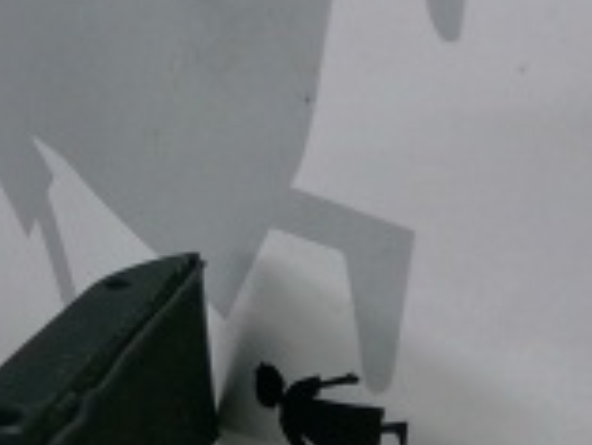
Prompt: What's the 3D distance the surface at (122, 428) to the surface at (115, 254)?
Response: about 4.9cm

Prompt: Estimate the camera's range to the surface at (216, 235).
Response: about 11.1cm

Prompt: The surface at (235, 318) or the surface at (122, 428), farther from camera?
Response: the surface at (235, 318)

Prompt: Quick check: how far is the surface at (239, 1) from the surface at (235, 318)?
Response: about 4.2cm

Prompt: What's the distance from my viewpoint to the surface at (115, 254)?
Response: about 12.1cm

